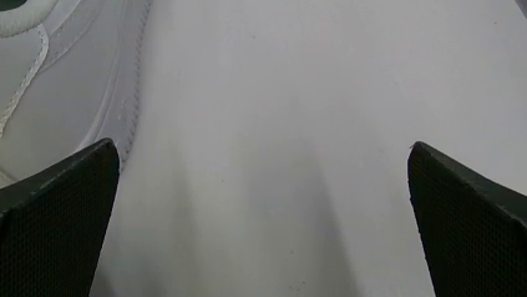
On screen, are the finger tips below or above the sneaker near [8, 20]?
below
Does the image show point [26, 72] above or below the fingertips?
above
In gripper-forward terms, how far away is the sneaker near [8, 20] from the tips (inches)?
1.2 in
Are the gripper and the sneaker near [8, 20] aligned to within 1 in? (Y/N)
N
